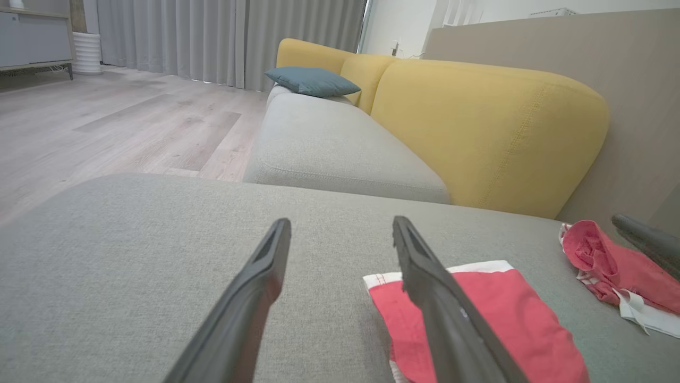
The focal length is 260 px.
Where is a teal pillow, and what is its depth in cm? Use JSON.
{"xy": [312, 81], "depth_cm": 158.2}
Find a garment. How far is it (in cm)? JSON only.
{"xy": [523, 321], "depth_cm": 20.0}
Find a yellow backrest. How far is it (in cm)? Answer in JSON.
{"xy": [503, 126], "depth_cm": 63.7}
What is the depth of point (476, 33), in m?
1.223
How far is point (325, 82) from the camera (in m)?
1.632
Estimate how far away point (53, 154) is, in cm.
104.3
